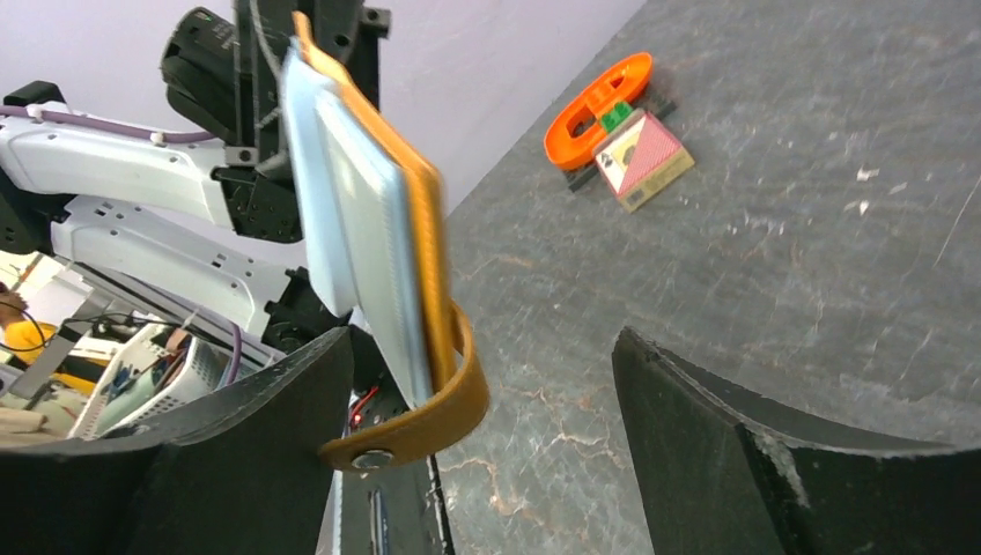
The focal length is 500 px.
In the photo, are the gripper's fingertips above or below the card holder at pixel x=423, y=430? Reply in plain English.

The gripper's fingertips appear above the card holder at pixel x=423, y=430 in the photo.

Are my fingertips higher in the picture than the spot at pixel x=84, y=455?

Yes.

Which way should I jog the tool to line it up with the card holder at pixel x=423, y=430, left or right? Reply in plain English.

Left, that's it.

